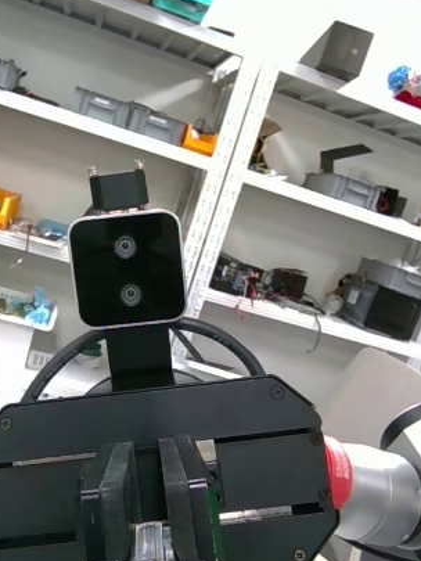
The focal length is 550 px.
1. So how far away from us is the point at [288, 69] in this picture? Round it. Answer in a sentence.
The estimated depth of the point at [288, 69] from the camera is 8 feet.
2. Is the point at [33, 136] more in the foreground than the point at [405, 177]?
yes
3. If you measured from the camera, would the point at [67, 29] or the point at [395, 11] be closer? Answer in a sentence.
Comparing the point at [67, 29] and the point at [395, 11], the smaller distance from the camera belongs to the point at [67, 29].
4. what depth is the point at [305, 7] at
Round it. Answer in a sentence.
In this image, the depth of the point at [305, 7] is roughly 8 feet.
